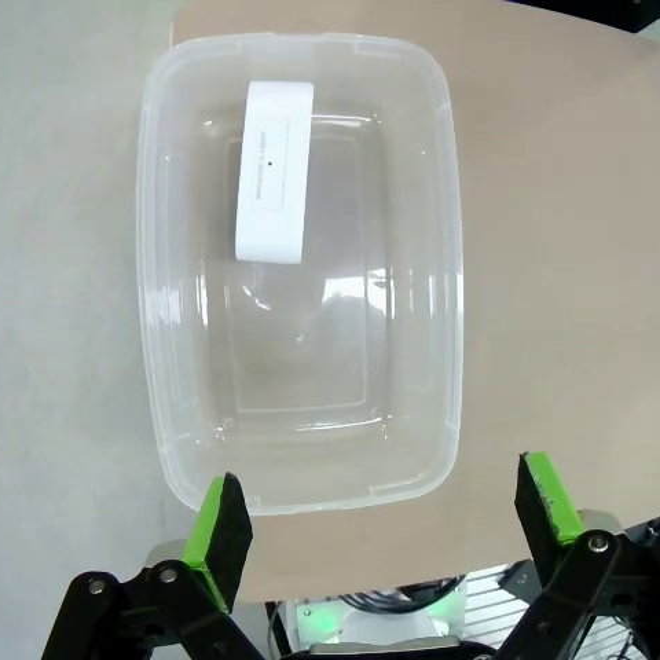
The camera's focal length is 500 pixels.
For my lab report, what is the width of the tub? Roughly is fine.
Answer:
From the image, the width of the tub is estimated at 212 millimeters.
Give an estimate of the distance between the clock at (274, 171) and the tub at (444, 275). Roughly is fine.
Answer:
Straight-line distance, the clock to the tub: 138 millimeters.
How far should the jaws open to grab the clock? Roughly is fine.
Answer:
The width of the clock is 46 millimeters.
